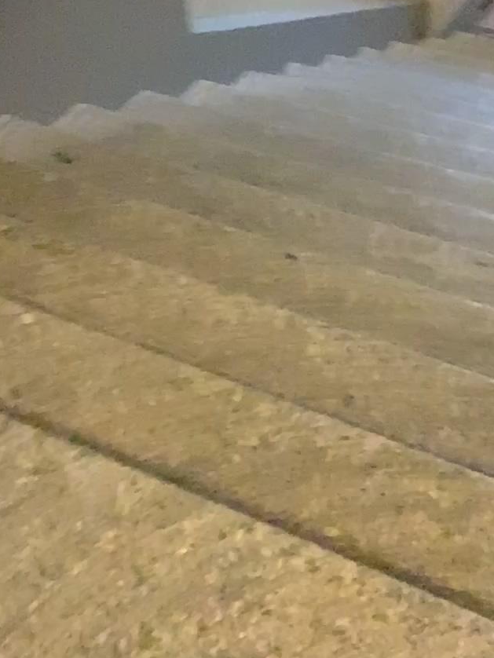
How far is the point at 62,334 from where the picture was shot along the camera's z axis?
2259mm

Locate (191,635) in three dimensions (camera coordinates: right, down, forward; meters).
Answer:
(-0.07, 0.38, 1.56)

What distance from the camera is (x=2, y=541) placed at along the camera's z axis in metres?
1.69

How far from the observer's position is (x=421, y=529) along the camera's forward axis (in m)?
1.83

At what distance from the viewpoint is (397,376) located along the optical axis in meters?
2.29

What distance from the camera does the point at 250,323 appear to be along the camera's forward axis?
95.3 inches

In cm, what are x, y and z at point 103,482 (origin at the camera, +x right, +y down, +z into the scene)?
(-20, 21, 175)

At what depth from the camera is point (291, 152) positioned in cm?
372

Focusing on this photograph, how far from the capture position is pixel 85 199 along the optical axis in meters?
3.01

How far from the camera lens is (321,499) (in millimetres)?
1878

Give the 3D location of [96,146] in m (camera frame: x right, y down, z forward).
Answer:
(-0.42, -0.52, 3.52)

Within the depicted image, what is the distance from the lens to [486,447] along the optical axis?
2.07 meters
